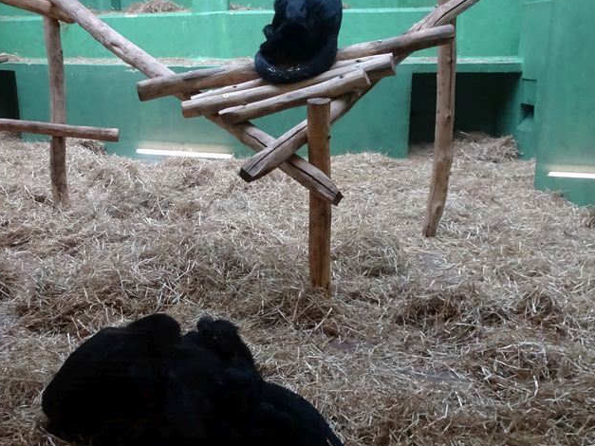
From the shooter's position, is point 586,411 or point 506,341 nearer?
point 586,411

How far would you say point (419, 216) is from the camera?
4.93m

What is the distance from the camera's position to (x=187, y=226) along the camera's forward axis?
13.5ft

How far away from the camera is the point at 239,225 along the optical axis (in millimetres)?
4143

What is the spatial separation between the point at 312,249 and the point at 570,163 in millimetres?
2937

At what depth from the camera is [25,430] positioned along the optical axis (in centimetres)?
208

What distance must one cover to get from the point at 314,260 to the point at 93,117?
4.82 m

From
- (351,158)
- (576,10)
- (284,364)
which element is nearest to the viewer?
(284,364)

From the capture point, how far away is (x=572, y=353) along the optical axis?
9.12 ft

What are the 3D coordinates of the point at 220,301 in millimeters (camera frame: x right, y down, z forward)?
(-384, 389, 3164)

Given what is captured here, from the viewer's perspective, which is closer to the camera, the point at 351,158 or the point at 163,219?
the point at 163,219

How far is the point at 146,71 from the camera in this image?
3448 mm

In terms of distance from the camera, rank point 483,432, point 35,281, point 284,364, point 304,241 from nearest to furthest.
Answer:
point 483,432
point 284,364
point 35,281
point 304,241

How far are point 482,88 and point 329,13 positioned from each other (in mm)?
4988

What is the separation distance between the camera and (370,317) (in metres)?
3.17

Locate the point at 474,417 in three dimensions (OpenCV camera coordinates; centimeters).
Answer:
(59, 65, 223)

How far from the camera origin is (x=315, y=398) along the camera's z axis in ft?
7.69

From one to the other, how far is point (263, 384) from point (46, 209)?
3.27 metres

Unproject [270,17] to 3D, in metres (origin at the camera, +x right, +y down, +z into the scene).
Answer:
(-0.31, -2.32, 7.30)

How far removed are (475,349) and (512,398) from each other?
40 cm

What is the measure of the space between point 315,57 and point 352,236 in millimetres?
1290

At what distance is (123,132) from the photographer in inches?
276

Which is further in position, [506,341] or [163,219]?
[163,219]
